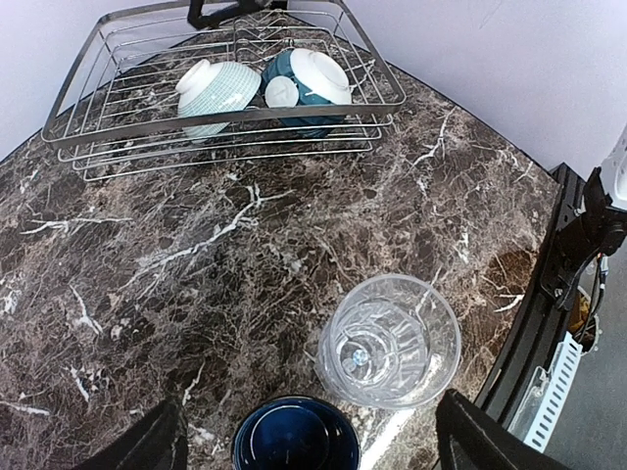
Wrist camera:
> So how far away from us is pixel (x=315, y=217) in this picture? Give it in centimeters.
38.3
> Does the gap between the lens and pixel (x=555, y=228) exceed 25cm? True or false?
true
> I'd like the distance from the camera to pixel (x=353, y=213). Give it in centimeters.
39.1
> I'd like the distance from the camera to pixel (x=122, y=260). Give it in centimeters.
33.1
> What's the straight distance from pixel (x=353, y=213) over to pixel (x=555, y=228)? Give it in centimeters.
32.5
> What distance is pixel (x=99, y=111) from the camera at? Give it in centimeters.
43.6
